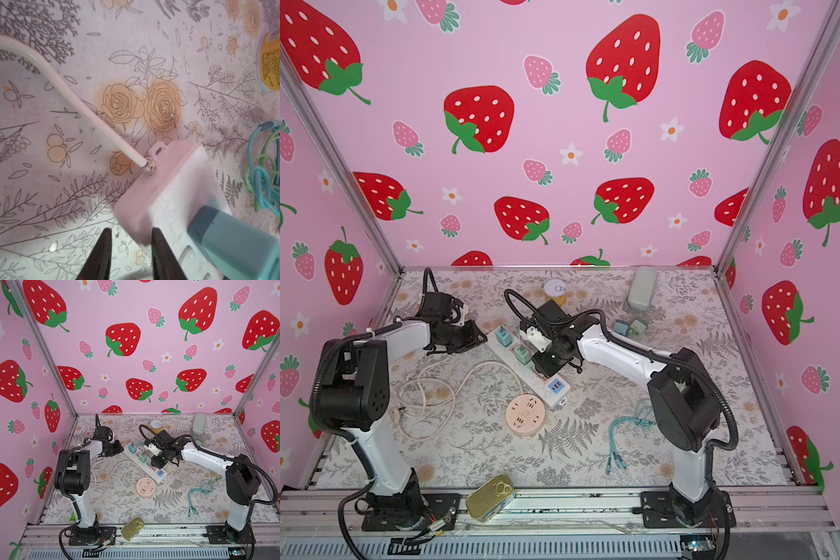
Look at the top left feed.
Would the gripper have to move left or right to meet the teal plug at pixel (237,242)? Right.
